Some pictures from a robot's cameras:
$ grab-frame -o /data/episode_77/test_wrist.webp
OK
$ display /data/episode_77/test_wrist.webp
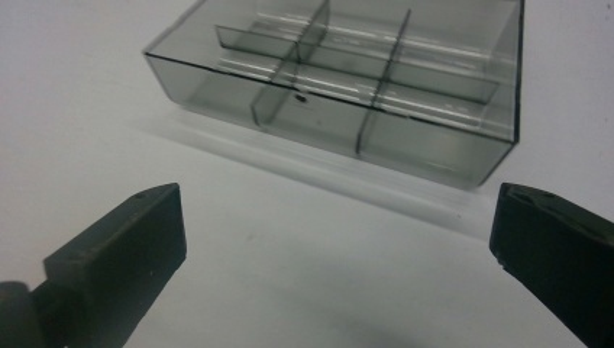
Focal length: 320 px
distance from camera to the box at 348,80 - 21 cm.
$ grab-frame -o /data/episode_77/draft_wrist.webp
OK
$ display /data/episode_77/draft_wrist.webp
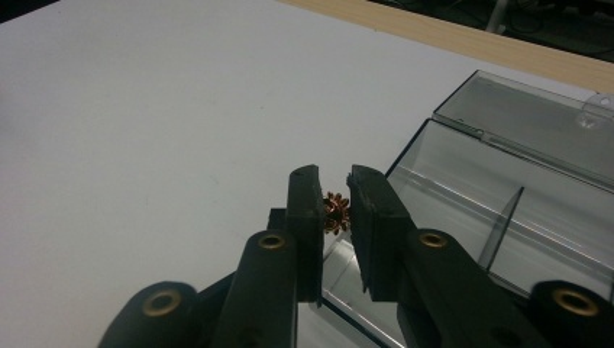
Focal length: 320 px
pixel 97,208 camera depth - 22 cm.
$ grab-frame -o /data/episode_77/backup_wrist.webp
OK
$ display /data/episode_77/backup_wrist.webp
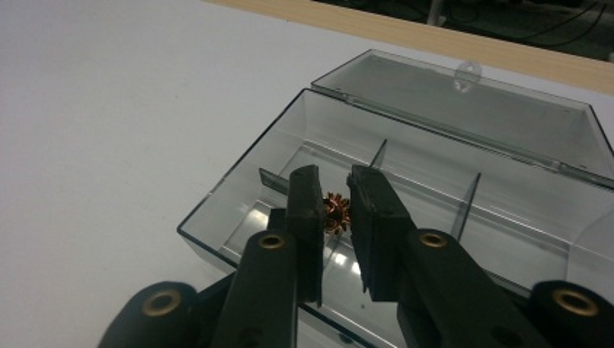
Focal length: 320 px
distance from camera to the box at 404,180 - 21 cm.
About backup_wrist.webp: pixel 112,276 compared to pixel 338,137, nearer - Pixel 112,276.
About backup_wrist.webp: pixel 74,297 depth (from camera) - 18 cm.
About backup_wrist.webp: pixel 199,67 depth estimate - 32 cm.
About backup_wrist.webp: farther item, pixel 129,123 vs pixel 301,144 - Pixel 129,123.
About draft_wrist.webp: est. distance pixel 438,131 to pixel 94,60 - 37 cm.
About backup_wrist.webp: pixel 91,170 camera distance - 24 cm.
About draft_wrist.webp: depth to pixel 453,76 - 28 cm.
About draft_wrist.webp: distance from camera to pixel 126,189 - 23 cm.
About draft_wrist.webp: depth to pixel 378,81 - 28 cm.
